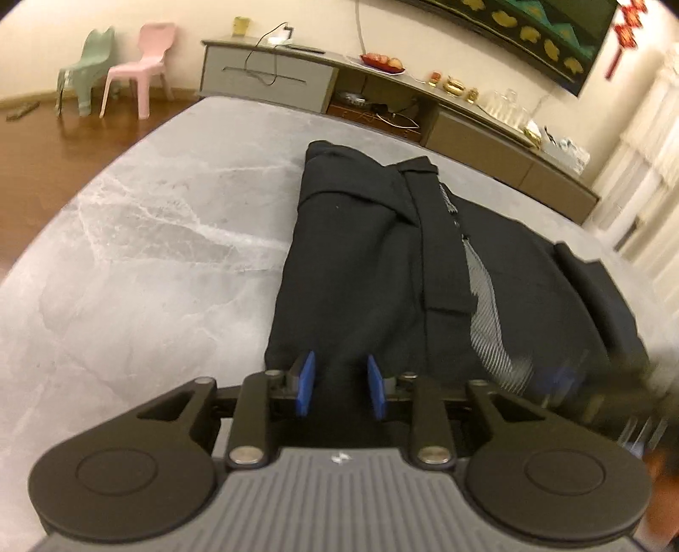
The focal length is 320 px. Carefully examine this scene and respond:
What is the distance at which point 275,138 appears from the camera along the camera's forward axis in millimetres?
344

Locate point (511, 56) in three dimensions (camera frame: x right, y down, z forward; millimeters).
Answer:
(920, -1284, 1252)

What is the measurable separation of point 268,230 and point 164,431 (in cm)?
19.1

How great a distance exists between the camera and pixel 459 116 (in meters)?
1.291

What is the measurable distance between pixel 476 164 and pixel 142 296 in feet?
5.259

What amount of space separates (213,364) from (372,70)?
1530mm

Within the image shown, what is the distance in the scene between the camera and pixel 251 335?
17.3cm

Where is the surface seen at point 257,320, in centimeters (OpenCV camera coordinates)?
(-5.2, 2.0, 18.1)

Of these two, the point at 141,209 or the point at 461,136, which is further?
the point at 461,136

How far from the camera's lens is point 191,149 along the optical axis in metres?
0.284

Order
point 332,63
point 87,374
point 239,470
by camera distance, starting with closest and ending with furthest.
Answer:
point 239,470 < point 87,374 < point 332,63

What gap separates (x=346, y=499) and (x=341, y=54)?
1813 millimetres

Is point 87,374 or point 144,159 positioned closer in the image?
point 87,374

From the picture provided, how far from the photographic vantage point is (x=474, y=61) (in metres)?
1.327

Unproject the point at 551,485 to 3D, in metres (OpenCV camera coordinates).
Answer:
(0.042, 0.040, 0.045)

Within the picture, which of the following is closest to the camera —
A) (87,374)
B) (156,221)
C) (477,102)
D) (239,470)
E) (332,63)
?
(239,470)

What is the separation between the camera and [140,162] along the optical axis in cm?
24.9

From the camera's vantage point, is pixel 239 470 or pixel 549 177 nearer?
pixel 239 470

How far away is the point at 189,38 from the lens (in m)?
1.306

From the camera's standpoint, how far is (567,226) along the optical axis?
49.7 cm

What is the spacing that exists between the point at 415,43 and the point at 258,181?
1.654 metres

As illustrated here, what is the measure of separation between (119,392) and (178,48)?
7.057ft

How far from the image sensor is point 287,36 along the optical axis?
124.0cm
